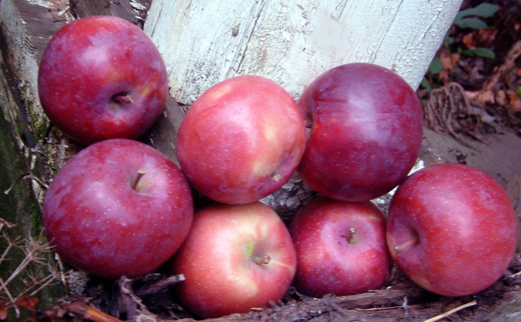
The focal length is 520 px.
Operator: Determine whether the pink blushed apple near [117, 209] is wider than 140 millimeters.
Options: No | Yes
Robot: No
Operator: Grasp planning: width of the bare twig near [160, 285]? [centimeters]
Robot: 0.5 centimeters.
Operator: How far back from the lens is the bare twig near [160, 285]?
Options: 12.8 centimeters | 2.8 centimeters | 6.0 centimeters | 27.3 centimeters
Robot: 27.3 centimeters
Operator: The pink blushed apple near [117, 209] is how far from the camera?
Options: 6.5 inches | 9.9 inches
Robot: 9.9 inches
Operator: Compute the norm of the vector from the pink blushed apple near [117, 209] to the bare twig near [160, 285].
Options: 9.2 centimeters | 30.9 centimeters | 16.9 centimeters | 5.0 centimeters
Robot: 5.0 centimeters
